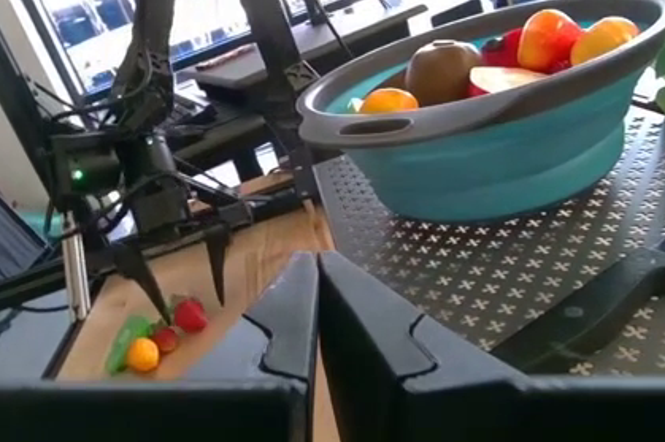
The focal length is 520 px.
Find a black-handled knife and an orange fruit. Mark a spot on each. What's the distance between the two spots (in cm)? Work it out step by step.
Black-handled knife: pixel (586, 320), depth ≈ 17.5 cm
Orange fruit: pixel (388, 100), depth ≈ 24.2 cm
Offset across the image ≈ 10.1 cm
Depth offset = 24.2 - 17.5 = 6.7 cm
Total distance = √(offset across the image² + depth offset²) = √(10.1² + 6.7²) = 12.1 cm
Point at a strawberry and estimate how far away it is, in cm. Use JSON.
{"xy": [191, 317], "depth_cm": 52.3}
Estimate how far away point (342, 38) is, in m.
1.045
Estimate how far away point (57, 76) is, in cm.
333.2
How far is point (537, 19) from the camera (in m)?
0.261
